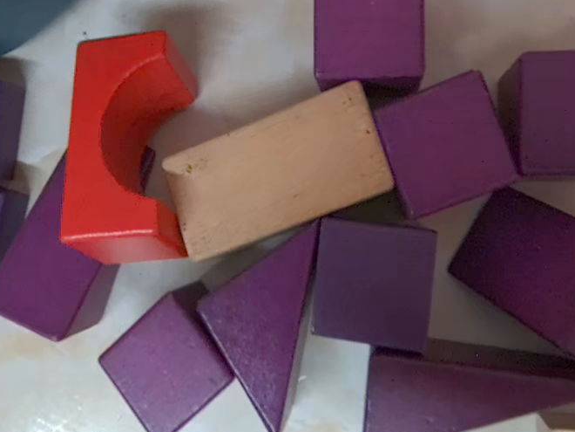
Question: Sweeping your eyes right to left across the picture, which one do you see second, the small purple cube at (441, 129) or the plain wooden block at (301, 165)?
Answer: the plain wooden block

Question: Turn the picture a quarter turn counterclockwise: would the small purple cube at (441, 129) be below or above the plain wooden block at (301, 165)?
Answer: above

